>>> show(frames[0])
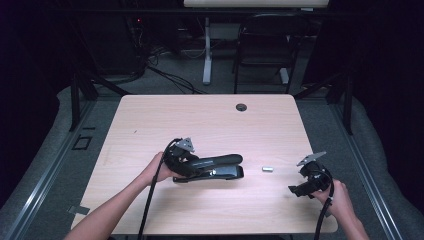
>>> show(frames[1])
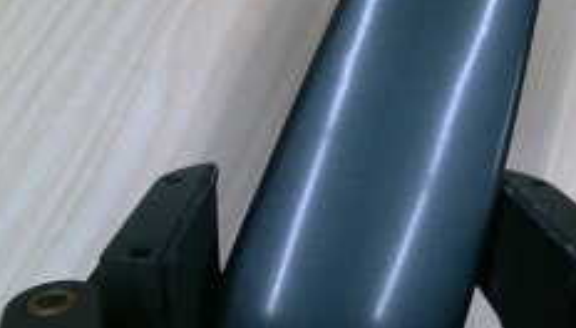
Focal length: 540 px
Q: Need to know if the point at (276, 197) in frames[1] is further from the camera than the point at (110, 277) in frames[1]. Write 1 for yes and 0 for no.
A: 1
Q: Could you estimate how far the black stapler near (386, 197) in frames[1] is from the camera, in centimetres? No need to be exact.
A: 9cm
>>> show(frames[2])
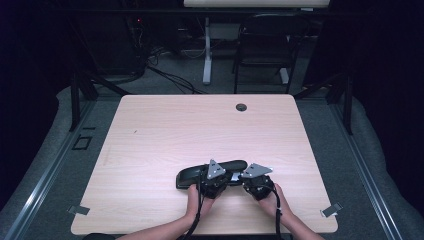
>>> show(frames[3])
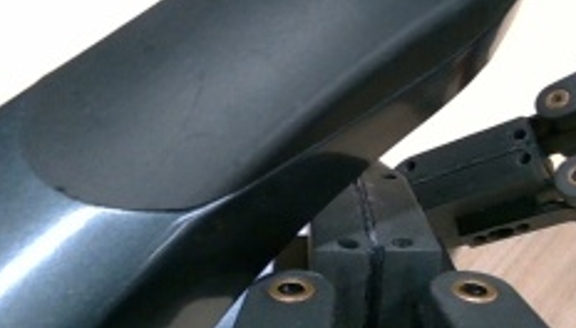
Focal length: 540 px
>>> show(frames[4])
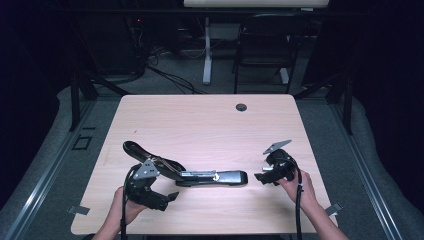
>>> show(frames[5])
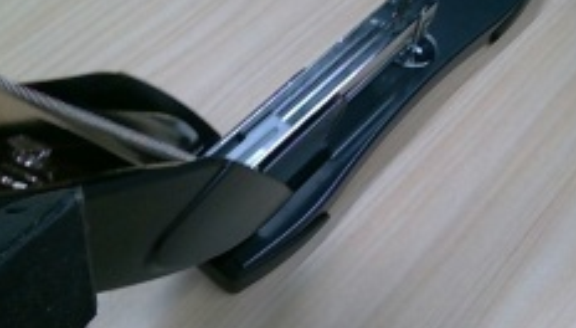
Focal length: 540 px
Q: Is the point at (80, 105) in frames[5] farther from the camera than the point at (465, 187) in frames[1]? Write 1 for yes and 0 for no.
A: 1
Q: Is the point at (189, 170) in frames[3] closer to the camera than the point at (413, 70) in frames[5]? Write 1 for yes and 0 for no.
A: 1
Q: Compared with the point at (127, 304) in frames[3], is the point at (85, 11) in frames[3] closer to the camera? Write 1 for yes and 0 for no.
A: 0
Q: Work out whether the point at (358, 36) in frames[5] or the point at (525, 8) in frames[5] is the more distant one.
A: the point at (525, 8) in frames[5]
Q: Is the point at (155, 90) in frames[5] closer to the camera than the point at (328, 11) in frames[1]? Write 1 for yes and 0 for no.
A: 1
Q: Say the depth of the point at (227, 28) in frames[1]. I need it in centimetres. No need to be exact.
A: 19cm
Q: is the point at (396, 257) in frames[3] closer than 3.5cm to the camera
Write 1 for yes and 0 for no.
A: 0
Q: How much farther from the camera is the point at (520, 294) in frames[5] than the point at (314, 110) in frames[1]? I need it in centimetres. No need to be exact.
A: 11cm
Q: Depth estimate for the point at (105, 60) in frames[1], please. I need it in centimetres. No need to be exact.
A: 18cm
